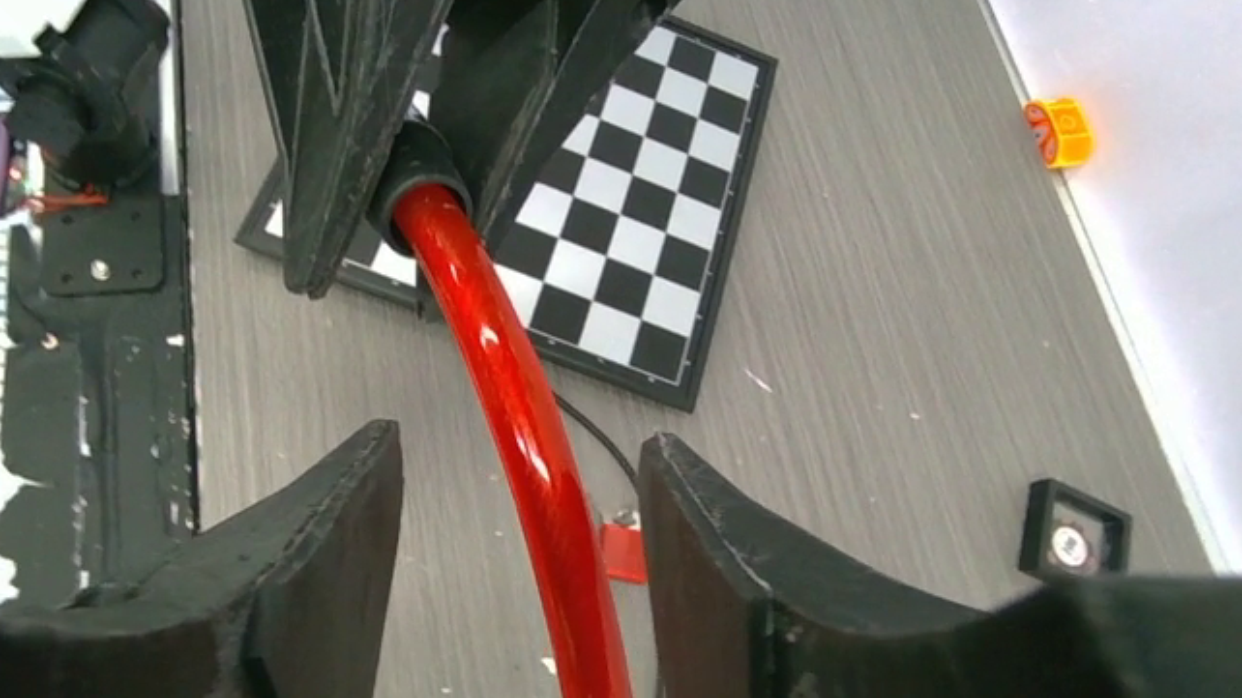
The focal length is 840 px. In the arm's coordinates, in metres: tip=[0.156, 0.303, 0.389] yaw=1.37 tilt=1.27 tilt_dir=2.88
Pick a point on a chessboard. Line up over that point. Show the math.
Chessboard: pixel (614, 246)
Going straight down, the gripper lands at: (519, 435)
Gap right in the image ~ 0.136 m
Gap up in the image ~ 0.239 m
Image right, in the arm's axes = (cos(yaw), sin(yaw)) = (cos(1.37), sin(1.37)) = (0.199, 0.980)
Image up, in the arm's axes = (-sin(yaw), cos(yaw)) = (-0.980, 0.199)
Move = gap right * image right + gap up * image up = 0.136 * (0.199, 0.980) + 0.239 * (-0.980, 0.199) = (-0.207, 0.181) m
Target = tip + move = (0.156, 0.303) + (-0.207, 0.181) = (-0.051, 0.484) m
Distance to move = sqrt((-0.207)**2 + 0.181**2) = 0.275 m
Lined up to begin with (within 0.02 m)? 0.275 >= 0.02, so no
